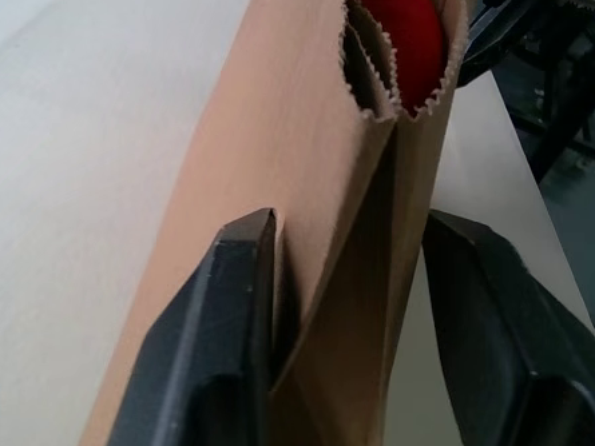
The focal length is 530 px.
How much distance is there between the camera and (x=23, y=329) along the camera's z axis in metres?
0.18

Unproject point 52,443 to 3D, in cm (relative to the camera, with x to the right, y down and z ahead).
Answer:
(-7.4, 6.7, 16.3)

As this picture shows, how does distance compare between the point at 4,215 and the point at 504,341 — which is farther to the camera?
the point at 4,215

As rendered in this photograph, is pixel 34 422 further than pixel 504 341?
Yes

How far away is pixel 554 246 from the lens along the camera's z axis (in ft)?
0.93

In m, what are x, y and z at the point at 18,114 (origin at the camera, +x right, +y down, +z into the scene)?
(-0.139, -0.055, 0.261)

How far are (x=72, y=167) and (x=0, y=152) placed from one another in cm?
3.3

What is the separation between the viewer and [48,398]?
17.2 centimetres

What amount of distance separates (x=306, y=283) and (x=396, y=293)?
1.4cm

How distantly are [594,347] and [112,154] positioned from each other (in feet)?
0.77

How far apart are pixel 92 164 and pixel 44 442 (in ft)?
0.42

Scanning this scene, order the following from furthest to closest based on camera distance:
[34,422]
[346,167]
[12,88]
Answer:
[12,88], [34,422], [346,167]

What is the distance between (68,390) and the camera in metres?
0.17

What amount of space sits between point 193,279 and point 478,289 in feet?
0.13

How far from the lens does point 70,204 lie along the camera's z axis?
0.752 ft

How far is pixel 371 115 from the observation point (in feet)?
0.20

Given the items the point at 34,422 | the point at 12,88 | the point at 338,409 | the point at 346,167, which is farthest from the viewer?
the point at 12,88

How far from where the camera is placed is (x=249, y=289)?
0.07 metres

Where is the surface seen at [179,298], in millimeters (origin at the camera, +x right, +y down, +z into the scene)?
(-15, 10, 70)

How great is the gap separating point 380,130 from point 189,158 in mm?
207

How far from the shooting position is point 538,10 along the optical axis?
233mm

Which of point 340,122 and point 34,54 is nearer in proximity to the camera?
point 340,122

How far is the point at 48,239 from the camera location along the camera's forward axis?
21.4cm
